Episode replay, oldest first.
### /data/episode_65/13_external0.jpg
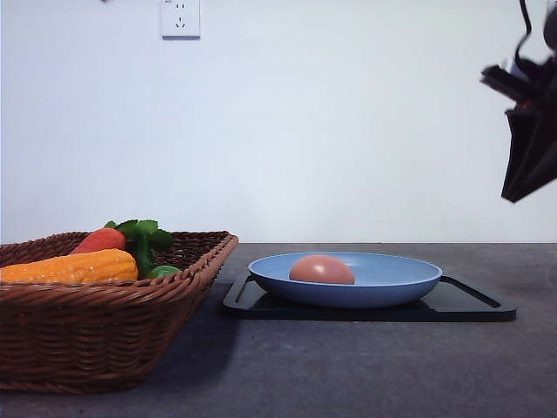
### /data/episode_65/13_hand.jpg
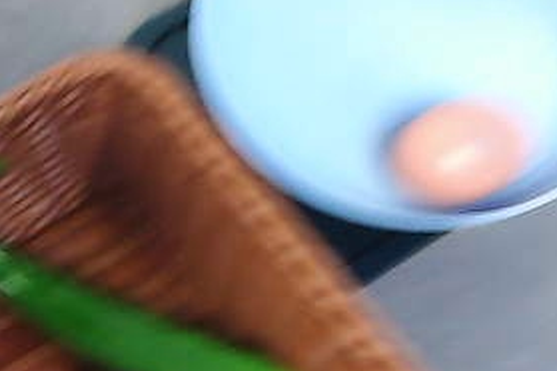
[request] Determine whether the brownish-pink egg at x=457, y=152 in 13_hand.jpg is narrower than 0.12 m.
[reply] yes
